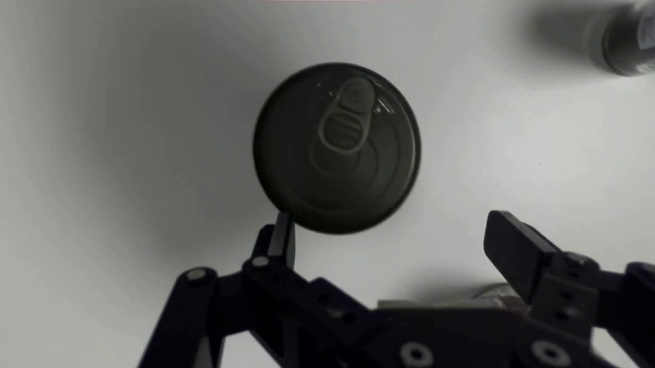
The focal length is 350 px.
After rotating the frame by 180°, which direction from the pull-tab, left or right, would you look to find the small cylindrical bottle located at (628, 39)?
Left.
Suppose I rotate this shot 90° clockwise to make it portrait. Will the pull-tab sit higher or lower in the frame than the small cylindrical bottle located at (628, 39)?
Higher.
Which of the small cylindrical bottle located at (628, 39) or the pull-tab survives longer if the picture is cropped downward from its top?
The pull-tab.
